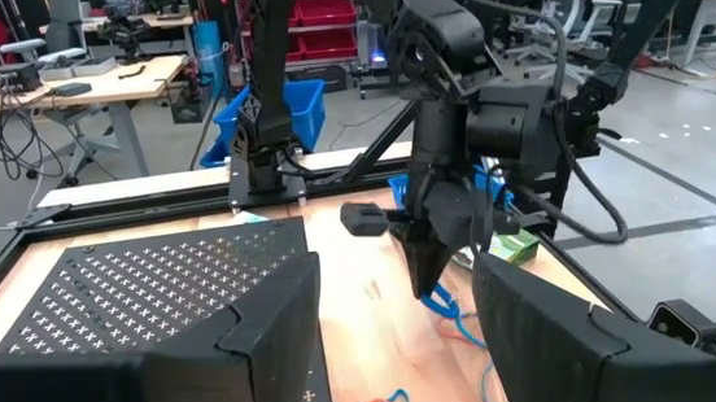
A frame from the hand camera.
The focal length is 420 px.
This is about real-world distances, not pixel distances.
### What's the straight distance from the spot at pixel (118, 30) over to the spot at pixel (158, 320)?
About 224.4 centimetres.

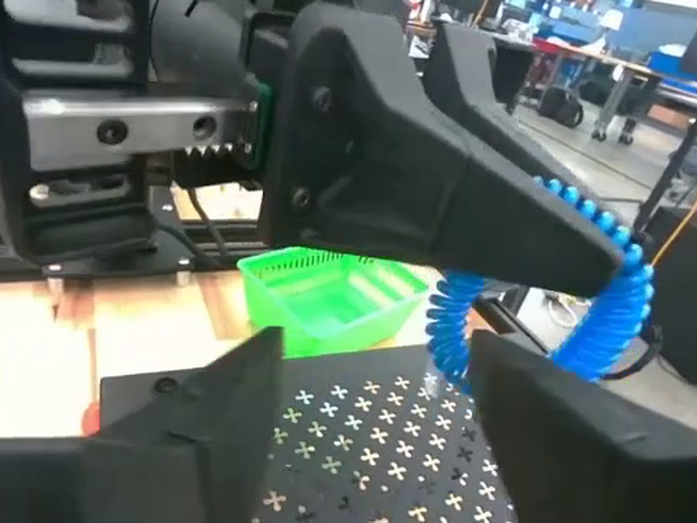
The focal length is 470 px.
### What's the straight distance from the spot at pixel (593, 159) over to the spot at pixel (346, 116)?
About 525.0 centimetres.

